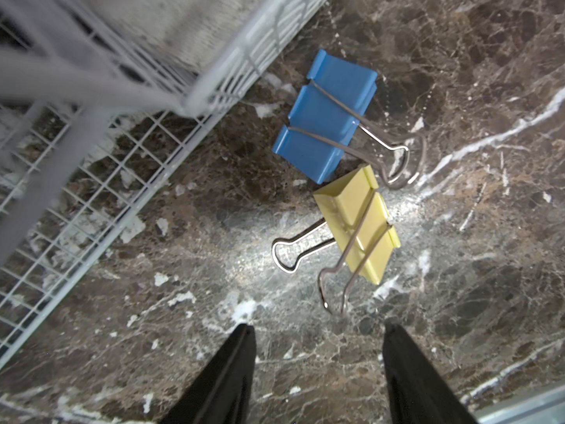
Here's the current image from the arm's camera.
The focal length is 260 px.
> From the camera's view, to catch the marble near <541, 259> before it topples sideways into the blue clip near <326, 118>, put the support on its right or left side?
left
> Left or right: which direction should I push the marble near <541, 259> to widen its gap from the photo's centre line?
right
> Ranking the objects by how close they appear to the image's bottom edge, closest first, does the marble near <541, 259> rank above the blue clip near <326, 118>?
yes
